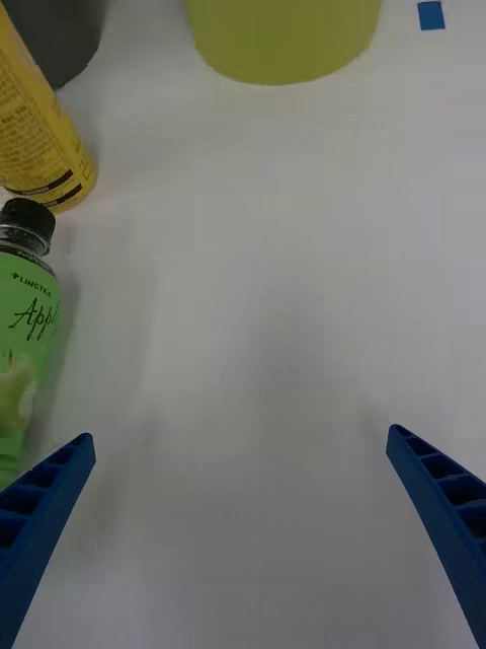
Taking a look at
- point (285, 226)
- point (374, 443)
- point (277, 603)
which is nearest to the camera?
point (277, 603)

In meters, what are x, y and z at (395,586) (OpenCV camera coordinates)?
(0.069, 0.117, 0.176)

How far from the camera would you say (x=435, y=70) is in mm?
302

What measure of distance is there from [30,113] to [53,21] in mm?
146

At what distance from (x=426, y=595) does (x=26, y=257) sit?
0.836 feet

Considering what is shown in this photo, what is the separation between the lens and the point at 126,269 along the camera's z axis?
0.261 metres

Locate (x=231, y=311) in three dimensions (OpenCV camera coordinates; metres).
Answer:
(-0.006, -0.008, 0.240)

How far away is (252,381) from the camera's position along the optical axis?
222 millimetres

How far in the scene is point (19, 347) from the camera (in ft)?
0.650

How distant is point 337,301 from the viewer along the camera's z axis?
0.235 m

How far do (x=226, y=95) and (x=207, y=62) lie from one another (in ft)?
0.144

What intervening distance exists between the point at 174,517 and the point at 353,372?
0.120m

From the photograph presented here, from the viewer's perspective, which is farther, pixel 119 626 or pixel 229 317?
pixel 229 317

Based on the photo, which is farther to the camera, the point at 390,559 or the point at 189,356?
the point at 189,356

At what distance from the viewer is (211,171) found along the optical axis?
0.287 meters

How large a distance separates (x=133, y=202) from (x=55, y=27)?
167 millimetres

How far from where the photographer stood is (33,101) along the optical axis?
22.4 centimetres

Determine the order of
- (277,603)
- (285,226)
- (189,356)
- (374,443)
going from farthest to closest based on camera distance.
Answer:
(285,226) > (189,356) > (374,443) > (277,603)

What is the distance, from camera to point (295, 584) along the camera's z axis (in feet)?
0.594

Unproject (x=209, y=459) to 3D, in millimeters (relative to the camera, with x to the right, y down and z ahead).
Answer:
(-17, 70, 207)

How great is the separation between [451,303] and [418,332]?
0.027m

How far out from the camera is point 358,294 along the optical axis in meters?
0.235

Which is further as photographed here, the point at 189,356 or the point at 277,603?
the point at 189,356
